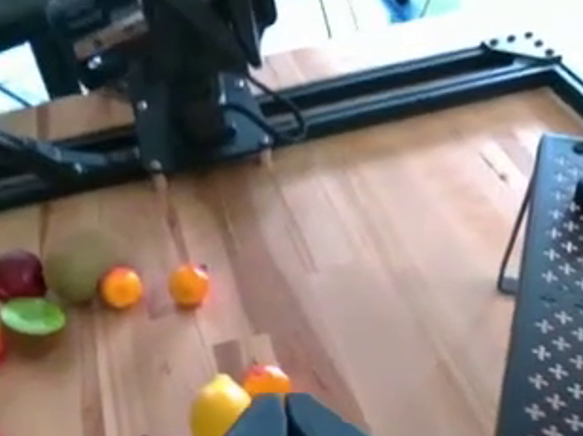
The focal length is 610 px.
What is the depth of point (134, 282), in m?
0.493
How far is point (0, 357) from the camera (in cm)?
48.4
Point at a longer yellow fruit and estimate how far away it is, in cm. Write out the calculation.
Pixel: (223, 401)
Opposite edges: (192, 435), (237, 384)
Apparent size = sqrt((237 - 192)^2 + (435 - 384)^2) = 68 px
Actual size: about 4.4 cm
Distance = focal length * actual size / apparent size = 610 * 4.4 / 68 = 39.5 cm
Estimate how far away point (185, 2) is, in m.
0.346
